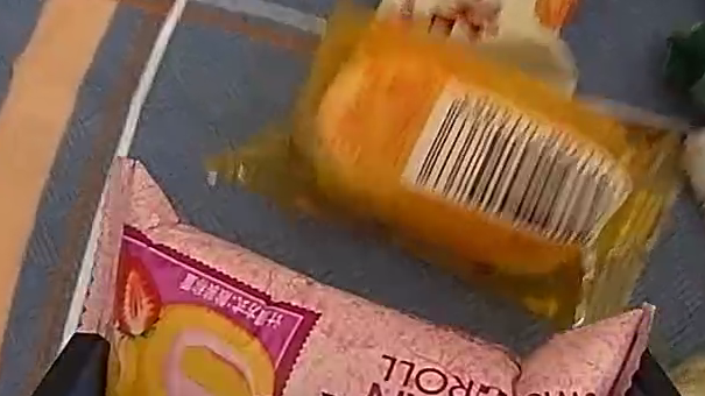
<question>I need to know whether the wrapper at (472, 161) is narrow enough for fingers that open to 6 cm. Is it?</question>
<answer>Yes.</answer>
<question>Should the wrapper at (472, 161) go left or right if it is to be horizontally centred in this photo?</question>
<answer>Left.</answer>
